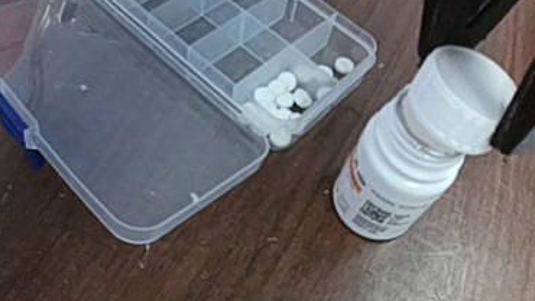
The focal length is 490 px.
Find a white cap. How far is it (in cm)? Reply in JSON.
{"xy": [457, 97], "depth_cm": 11.3}
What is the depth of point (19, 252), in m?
0.140
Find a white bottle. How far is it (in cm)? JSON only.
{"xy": [409, 155], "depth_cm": 13.4}
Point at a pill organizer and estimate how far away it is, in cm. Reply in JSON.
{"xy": [123, 75], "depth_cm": 18.7}
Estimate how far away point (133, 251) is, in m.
0.150
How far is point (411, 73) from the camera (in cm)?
22.2
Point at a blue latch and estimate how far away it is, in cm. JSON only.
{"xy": [13, 123], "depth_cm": 13.4}
